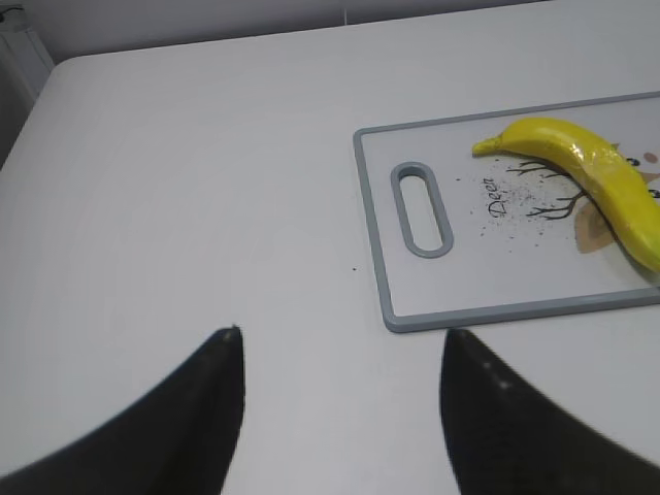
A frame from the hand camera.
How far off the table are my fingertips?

about 22 cm

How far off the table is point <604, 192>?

about 3 cm

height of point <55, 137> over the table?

about 0 cm

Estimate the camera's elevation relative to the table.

about 34 cm

